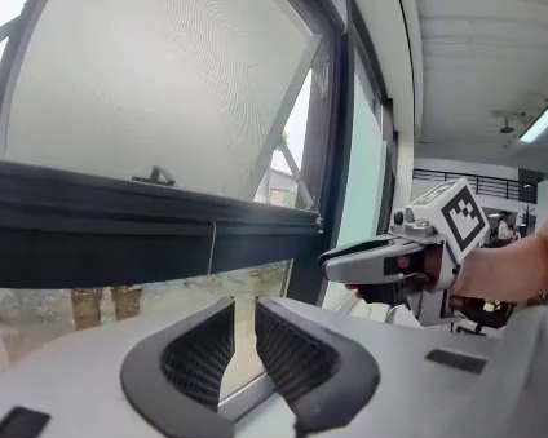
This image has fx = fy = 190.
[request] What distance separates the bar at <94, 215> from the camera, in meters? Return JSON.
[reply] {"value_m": 0.150}
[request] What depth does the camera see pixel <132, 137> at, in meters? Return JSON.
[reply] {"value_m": 0.386}
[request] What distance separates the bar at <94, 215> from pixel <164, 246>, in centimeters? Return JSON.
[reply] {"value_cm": 9.3}
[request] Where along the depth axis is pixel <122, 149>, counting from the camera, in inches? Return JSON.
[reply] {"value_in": 15.0}
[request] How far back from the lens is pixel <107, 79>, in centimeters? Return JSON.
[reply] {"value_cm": 27.7}
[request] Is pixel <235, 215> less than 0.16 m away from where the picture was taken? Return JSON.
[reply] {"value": false}
